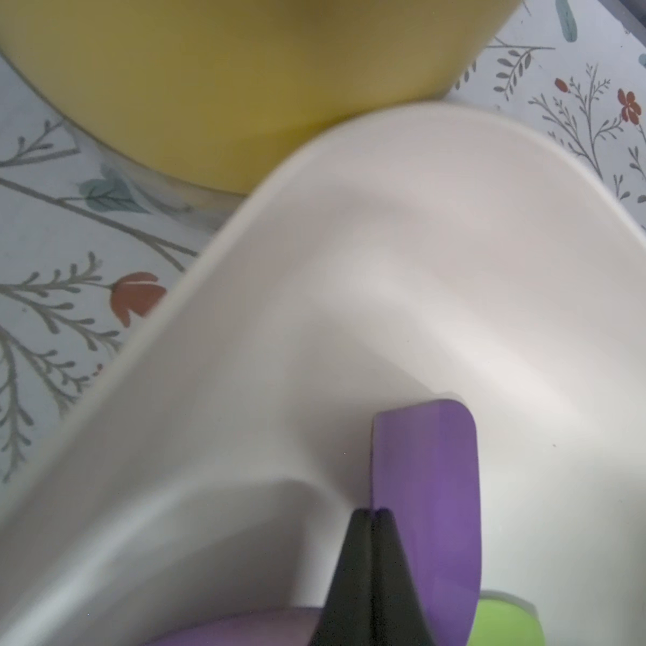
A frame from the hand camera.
distance gripper fingertips→the purple shovel blade at pixel (451, 561)? I need it in inches. roughly 1.0 in
